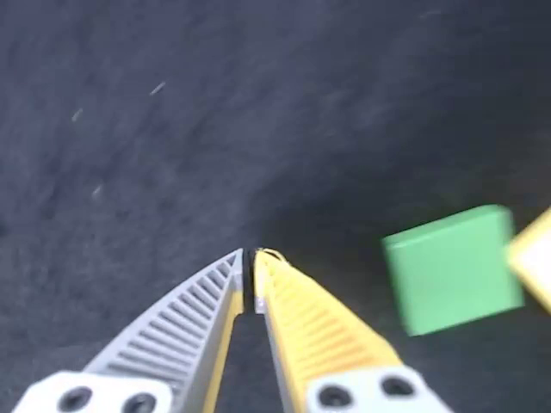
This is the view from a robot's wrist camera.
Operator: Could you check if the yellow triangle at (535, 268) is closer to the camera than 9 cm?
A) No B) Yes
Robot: A) No
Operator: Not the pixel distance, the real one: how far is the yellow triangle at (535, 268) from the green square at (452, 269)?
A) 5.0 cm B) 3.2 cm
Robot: B) 3.2 cm
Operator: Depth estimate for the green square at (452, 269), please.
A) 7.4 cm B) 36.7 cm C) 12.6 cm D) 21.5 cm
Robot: C) 12.6 cm
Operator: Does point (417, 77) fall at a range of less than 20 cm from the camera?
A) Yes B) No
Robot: A) Yes
